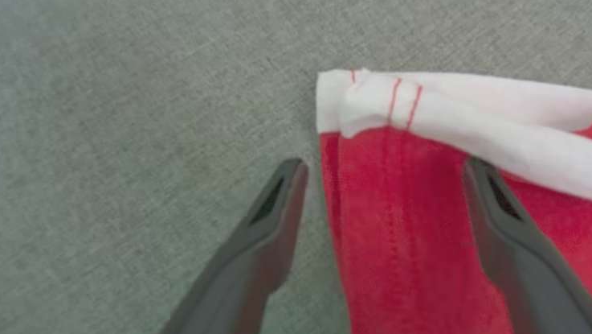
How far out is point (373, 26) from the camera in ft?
0.445

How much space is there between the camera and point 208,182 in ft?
0.375

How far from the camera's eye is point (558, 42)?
13.9cm

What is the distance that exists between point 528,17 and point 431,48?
0.149 ft

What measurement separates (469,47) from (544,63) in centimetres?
3.0

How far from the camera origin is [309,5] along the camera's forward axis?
0.123 meters

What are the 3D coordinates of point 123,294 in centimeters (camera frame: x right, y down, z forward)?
(-4.1, 3.1, 11.1)

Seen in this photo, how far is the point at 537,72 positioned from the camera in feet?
0.447

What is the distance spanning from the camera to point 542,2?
14.2 centimetres

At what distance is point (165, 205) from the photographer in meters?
0.113

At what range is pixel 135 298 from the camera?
11.1cm

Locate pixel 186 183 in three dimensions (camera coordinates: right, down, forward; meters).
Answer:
(-0.028, 0.004, 0.114)

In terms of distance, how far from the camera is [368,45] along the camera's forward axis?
0.135 meters

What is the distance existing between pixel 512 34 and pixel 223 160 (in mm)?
118

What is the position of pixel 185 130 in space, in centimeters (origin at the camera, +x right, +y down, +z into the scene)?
(-3.0, -1.0, 11.7)
